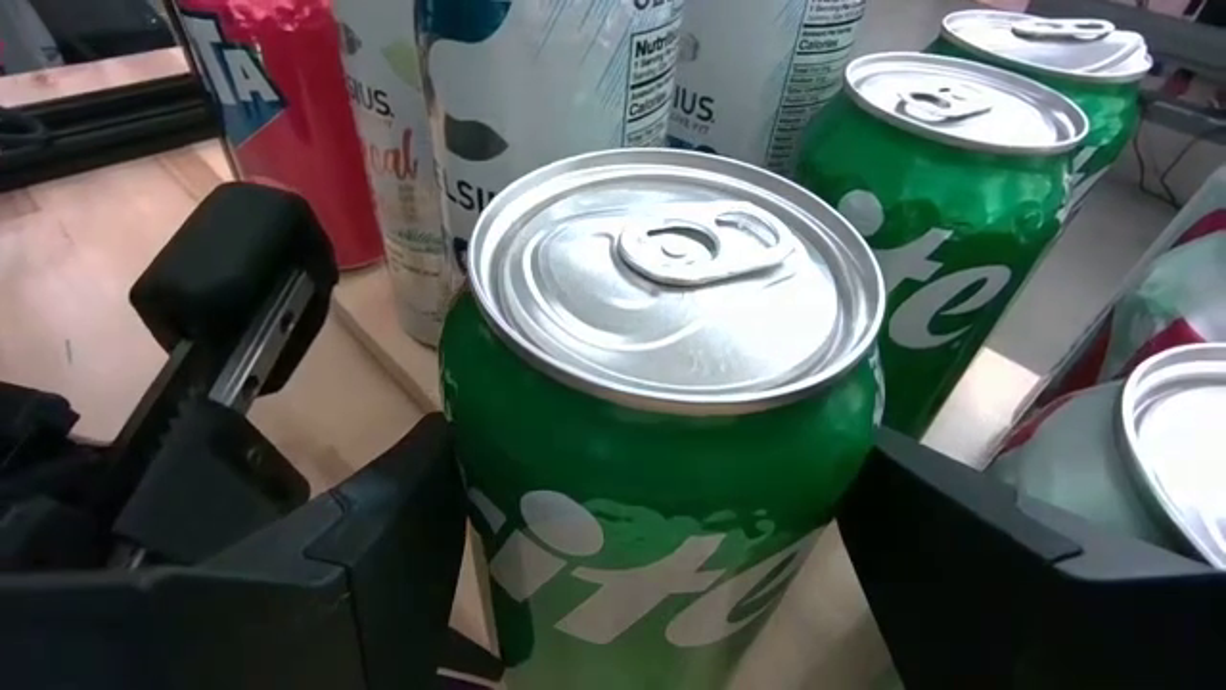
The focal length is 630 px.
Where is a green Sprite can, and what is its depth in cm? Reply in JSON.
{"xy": [943, 140], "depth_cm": 12.8}
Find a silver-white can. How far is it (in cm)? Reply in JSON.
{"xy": [763, 56], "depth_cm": 16.6}
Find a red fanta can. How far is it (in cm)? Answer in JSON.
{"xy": [261, 41], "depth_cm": 19.7}
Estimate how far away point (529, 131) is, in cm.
12.3
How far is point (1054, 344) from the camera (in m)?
1.612
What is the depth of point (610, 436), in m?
0.071
